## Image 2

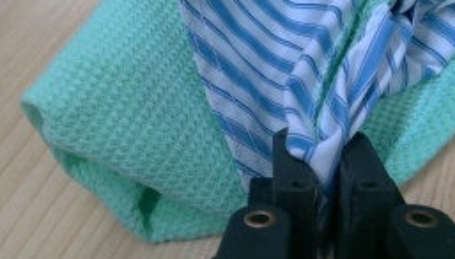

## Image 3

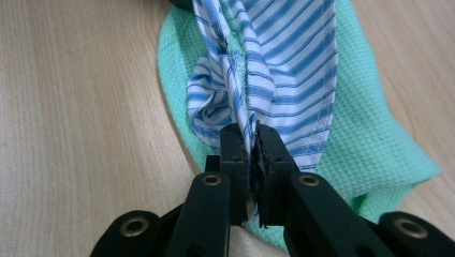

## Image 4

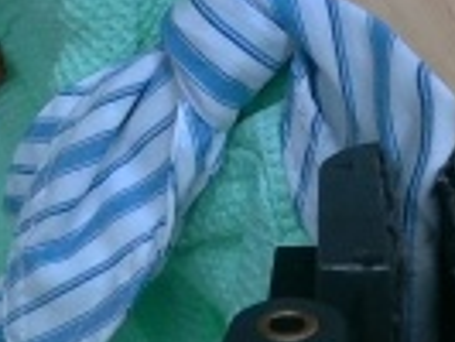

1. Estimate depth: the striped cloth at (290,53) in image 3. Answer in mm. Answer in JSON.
{"value_mm": 123}
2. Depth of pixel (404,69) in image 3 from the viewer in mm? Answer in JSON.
{"value_mm": 176}
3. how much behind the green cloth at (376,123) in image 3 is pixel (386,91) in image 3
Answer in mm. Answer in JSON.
{"value_mm": 37}
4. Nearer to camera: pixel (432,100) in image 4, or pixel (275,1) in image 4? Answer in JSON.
{"value": "pixel (432,100) in image 4"}
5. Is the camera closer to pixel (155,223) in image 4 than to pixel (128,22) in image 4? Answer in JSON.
{"value": true}
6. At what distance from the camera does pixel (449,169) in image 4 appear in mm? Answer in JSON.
{"value_mm": 85}
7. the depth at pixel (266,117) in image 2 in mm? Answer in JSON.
{"value_mm": 104}
